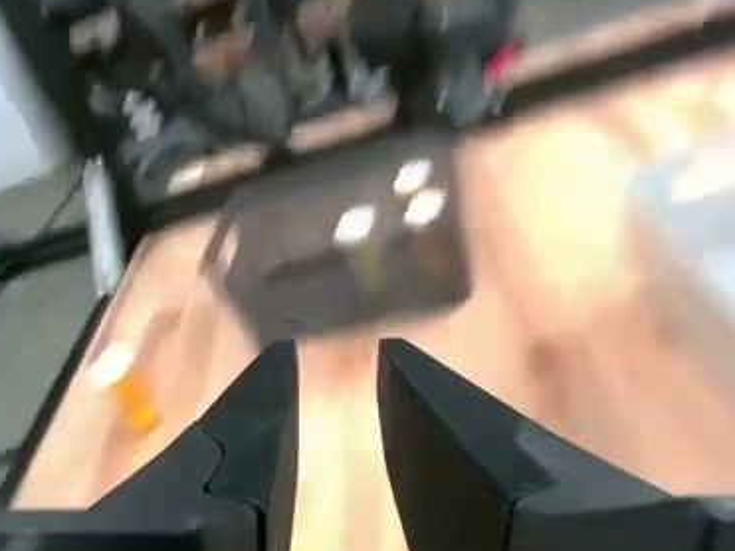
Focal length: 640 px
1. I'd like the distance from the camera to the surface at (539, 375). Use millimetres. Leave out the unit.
353
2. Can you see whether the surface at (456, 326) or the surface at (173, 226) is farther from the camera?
surface at (173, 226)
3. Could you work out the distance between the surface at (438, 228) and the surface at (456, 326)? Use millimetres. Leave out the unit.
60
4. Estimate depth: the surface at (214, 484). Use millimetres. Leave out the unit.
61
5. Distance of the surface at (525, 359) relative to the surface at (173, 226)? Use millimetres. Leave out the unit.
389
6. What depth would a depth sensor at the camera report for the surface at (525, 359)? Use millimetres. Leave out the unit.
364
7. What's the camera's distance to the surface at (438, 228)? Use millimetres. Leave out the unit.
407
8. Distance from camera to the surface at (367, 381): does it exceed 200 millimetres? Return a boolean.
True
